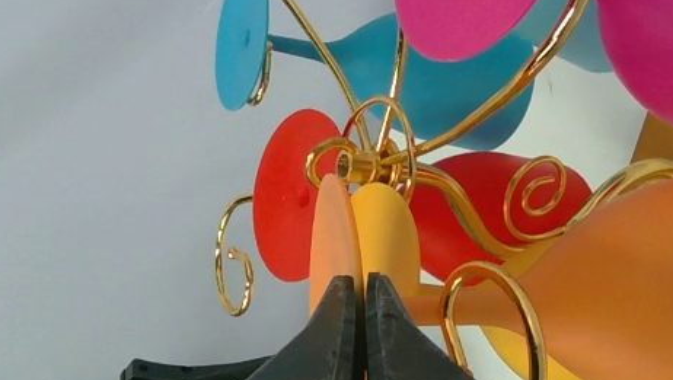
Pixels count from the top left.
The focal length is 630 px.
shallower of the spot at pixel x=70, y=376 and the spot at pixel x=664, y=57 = The spot at pixel x=664, y=57.
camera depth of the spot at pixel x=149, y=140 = 71.8 cm.
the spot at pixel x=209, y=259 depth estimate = 79.5 cm.
